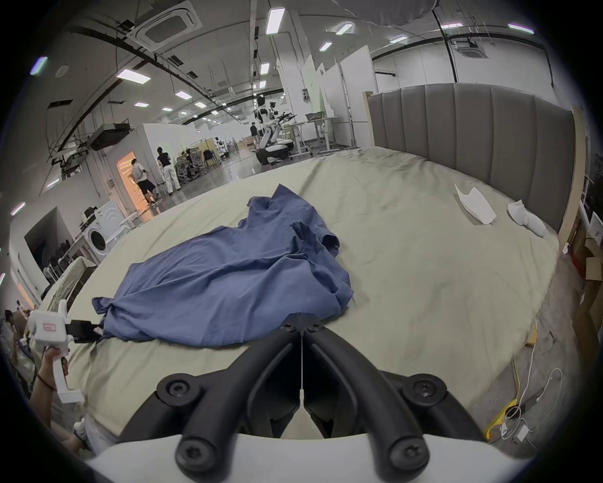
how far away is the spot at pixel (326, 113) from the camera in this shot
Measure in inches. 115.7 in.
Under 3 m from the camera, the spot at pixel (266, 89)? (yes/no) No.
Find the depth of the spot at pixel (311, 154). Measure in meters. 3.561 m.
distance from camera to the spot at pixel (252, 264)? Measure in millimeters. 284 mm.
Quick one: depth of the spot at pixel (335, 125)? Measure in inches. 138.4 in.
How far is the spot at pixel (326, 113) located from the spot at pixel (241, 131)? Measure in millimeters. 4904 mm.
